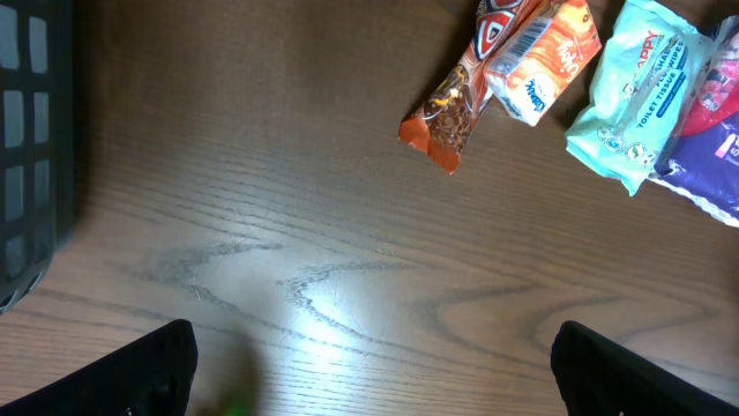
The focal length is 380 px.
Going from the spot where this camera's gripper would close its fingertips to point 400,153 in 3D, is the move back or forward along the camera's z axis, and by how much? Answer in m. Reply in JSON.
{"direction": "forward", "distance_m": 0.186}

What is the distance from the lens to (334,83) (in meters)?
0.262

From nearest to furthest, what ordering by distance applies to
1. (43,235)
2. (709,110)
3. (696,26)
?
1. (43,235)
2. (709,110)
3. (696,26)

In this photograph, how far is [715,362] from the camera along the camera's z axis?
380 mm

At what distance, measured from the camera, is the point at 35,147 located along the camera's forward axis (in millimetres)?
204

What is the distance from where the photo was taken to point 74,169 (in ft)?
0.825

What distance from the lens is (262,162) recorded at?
0.881 ft

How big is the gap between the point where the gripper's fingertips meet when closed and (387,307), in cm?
22.2

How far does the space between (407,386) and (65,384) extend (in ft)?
1.021

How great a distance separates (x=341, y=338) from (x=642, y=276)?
0.279 meters

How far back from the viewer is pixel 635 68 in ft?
0.829

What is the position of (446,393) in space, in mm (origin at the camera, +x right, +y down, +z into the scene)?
(67, 169, 341)

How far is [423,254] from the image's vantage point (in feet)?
0.998

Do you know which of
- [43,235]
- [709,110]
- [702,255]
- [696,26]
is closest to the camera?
[43,235]

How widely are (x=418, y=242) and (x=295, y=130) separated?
12.8cm

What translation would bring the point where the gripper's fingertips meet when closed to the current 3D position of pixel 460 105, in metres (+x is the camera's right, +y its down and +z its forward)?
(0.059, -0.101, 0.152)

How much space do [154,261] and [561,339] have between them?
10.92 inches

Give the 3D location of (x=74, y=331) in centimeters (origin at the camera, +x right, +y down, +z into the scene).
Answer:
(-22.4, 9.2, 27.9)

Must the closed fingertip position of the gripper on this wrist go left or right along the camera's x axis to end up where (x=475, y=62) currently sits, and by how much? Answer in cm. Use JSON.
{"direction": "right", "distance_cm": 6.7}

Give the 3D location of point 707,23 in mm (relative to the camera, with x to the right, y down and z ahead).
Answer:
(261, -144, 291)

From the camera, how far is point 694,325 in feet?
1.197

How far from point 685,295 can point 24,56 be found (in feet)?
1.731

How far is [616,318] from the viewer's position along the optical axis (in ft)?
1.143

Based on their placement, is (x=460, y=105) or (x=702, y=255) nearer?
(x=460, y=105)

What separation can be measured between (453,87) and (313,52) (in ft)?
0.320

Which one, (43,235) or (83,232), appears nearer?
(43,235)

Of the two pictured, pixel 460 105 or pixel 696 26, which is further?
pixel 696 26
